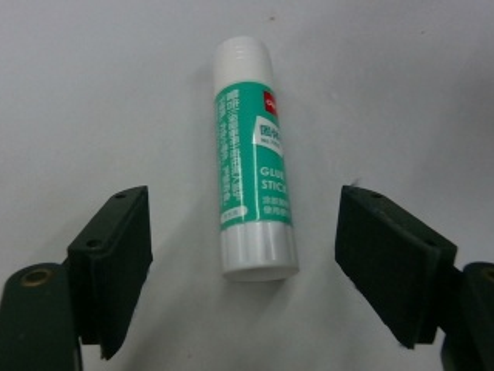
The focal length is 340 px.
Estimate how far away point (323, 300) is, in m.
0.121
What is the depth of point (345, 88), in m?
0.167
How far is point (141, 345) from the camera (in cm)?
11.0
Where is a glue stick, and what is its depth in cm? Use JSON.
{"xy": [260, 255], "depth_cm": 10.1}
